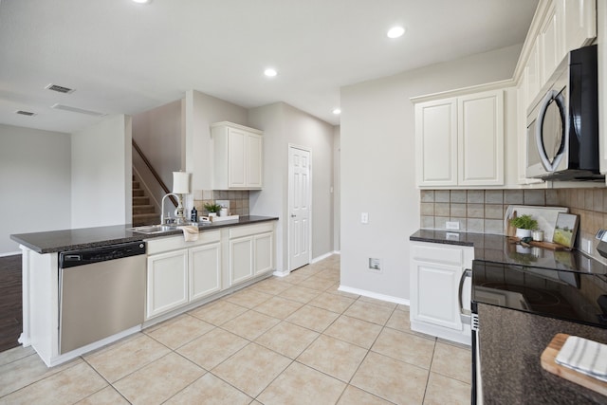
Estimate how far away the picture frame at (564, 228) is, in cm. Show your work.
Endpoints: (570, 213), (563, 246)
Real span ≈ 25.7 cm
Span in the image = √((570 - 563)² + (246 - 213)²) = 34 px
Focal length ≈ 270 px
Distance = focal length × real span / span in the image = 270 × 25.7 / 34 = 204.1 cm
